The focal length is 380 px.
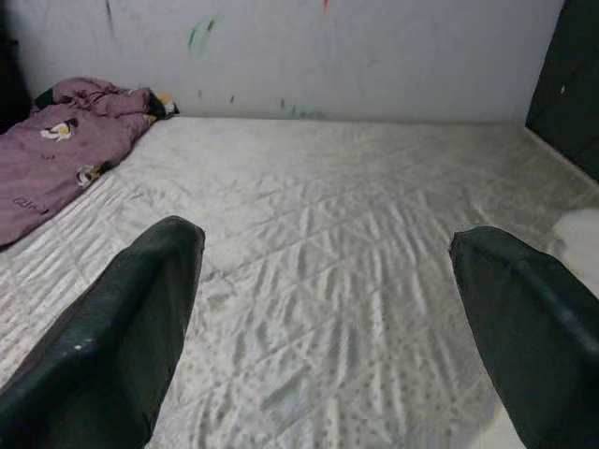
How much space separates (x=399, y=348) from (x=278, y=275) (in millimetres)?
231

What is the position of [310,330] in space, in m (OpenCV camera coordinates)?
(0.016, 0.159, 0.555)

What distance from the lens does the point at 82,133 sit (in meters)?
1.131

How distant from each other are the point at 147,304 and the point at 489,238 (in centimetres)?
7.6

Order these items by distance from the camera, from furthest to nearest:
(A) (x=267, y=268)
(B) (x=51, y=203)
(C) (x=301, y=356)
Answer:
(B) (x=51, y=203) > (A) (x=267, y=268) > (C) (x=301, y=356)

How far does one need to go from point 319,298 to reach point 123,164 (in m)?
0.722

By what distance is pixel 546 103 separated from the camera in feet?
3.687

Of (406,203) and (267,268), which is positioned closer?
(267,268)

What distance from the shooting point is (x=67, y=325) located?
5.8 cm

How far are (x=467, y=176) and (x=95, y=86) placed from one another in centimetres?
123.2

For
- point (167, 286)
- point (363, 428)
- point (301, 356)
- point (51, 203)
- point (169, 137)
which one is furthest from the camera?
point (169, 137)

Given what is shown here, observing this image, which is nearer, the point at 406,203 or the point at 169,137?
the point at 406,203

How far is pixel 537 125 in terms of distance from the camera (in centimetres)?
116.2

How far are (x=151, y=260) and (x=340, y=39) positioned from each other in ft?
4.189

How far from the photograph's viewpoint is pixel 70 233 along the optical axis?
772mm

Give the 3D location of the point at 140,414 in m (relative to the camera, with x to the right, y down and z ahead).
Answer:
(-0.028, 0.034, 0.068)

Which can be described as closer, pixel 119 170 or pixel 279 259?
pixel 279 259

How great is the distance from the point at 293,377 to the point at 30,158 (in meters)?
0.944

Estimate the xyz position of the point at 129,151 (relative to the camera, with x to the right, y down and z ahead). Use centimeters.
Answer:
(-48.9, -20.4, 109.9)

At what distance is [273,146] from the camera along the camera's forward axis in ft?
3.672

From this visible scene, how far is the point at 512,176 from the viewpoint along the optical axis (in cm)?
95.4

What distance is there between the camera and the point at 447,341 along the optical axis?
54.0 cm

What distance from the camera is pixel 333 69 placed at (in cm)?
124.6
